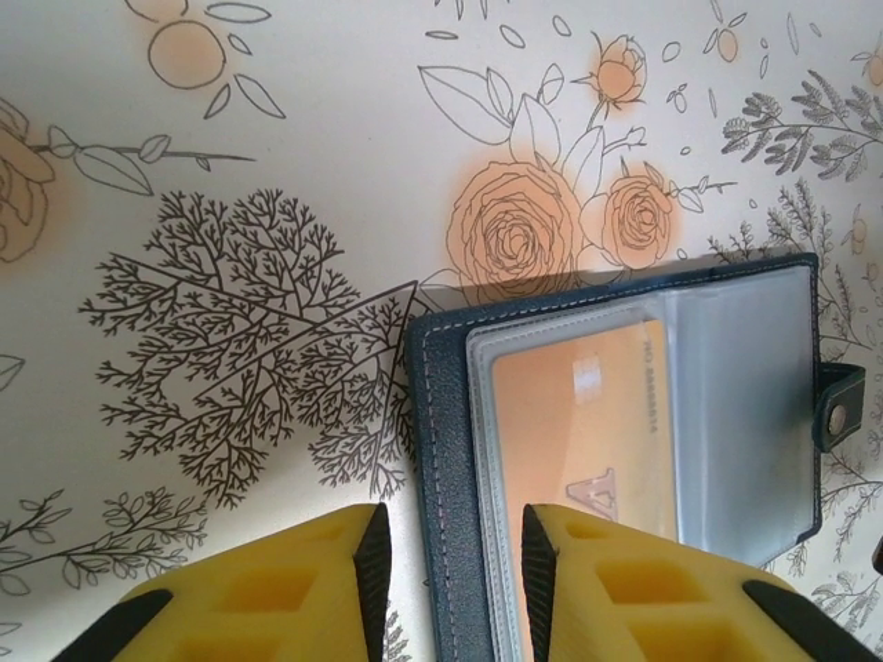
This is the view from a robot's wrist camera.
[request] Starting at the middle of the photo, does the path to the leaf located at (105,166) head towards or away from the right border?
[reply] away from
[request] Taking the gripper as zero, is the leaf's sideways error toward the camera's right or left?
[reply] left
